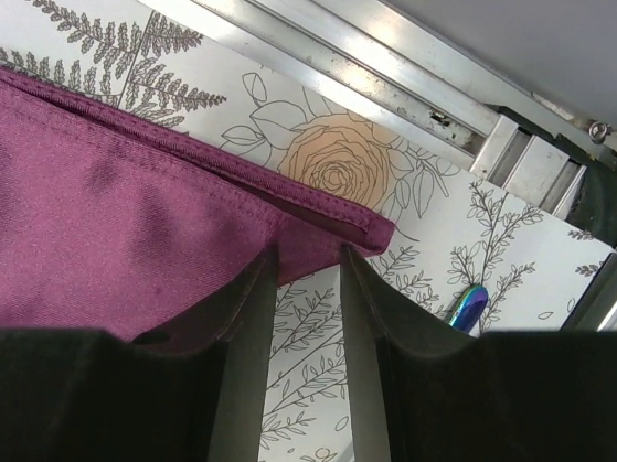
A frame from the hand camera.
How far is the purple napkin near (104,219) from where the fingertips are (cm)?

6.6 centimeters

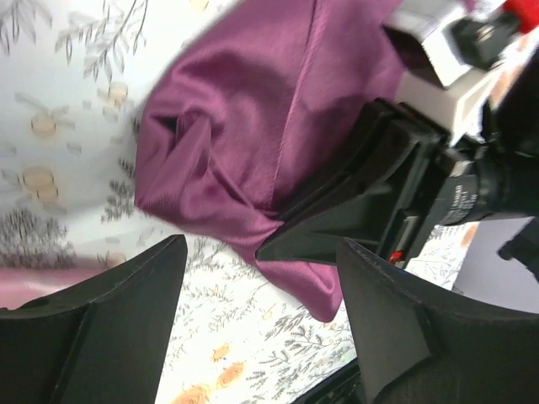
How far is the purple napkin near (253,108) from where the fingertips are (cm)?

8.2 centimeters

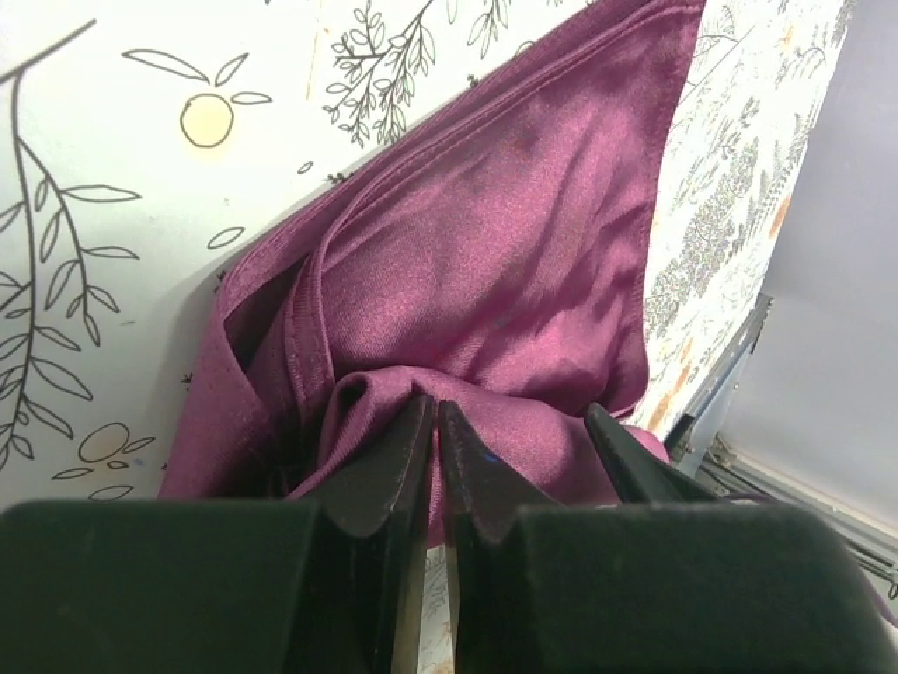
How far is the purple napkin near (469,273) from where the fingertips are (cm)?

3.9 centimeters

